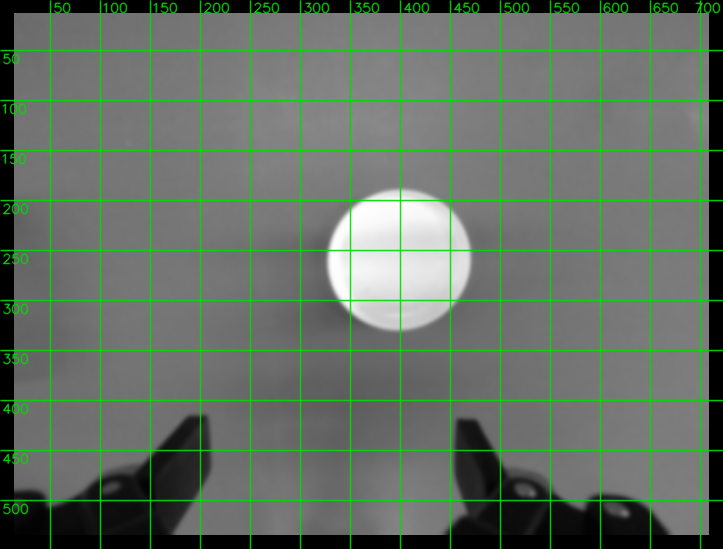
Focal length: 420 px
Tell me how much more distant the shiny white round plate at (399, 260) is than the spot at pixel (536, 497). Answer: approximately 45.8 centimeters
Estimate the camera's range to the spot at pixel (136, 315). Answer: approximately 57.4 centimeters
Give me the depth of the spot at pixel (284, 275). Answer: approximately 56.4 centimeters
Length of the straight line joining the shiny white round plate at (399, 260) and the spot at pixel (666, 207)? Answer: approximately 35.8 centimeters
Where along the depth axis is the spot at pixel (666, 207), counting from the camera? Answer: approximately 55.0 centimeters
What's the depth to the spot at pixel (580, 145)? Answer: approximately 53.0 centimeters
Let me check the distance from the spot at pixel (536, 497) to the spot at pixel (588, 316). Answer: approximately 55.6 centimeters
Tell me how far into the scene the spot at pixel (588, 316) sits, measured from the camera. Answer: approximately 58.5 centimeters
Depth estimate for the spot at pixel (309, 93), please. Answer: approximately 51.0 centimeters
